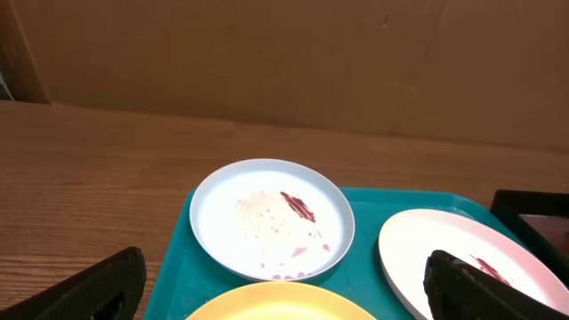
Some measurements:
tcp to the light blue plate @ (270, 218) along the approach axis, how far
(in inches) Number only.
7.9
The light blue plate - right of the hand or not?
No.
